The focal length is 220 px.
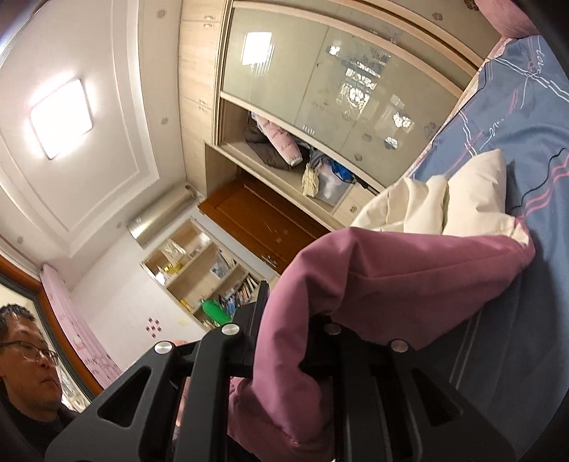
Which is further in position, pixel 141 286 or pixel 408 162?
pixel 141 286

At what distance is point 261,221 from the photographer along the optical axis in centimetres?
258.1

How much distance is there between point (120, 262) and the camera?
2.016m

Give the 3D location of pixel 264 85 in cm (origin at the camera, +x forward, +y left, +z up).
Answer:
(121.0, 11.0, 96.6)

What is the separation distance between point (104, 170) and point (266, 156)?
1.623 m

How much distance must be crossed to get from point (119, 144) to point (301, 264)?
231.3 cm

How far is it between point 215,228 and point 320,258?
2.535 m

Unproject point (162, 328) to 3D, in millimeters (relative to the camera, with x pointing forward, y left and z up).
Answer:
(1830, 1204, -980)

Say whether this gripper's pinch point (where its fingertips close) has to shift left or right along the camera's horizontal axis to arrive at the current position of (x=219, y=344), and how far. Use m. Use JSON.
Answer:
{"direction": "left", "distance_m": 0.024}

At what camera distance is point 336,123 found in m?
1.148

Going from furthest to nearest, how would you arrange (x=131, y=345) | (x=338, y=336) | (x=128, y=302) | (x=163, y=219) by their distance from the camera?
(x=163, y=219) > (x=128, y=302) > (x=131, y=345) > (x=338, y=336)

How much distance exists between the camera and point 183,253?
227.3 cm

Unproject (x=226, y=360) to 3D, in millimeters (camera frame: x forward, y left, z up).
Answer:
(67, 20, -46)

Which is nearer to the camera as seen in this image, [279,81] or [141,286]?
[279,81]

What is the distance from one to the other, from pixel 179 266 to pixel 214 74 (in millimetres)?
1931

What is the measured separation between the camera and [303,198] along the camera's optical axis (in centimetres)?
180.7

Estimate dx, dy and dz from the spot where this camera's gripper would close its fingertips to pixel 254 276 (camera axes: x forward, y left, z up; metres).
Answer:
(2.200, 0.290, -0.444)

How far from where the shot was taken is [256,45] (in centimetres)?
100.2

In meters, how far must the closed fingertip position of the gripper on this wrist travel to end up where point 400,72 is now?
1.142

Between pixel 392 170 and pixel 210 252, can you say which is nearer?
pixel 392 170

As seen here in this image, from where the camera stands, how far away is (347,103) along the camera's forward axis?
1.013 metres

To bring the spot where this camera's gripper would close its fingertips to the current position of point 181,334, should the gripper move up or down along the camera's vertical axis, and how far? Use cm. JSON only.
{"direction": "down", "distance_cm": 99.2}

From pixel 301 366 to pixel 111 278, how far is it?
8.868 ft

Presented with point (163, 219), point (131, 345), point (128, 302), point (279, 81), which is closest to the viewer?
point (279, 81)

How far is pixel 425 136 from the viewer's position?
0.868 meters

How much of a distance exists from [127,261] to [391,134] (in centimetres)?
273.0

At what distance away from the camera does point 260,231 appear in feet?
8.240
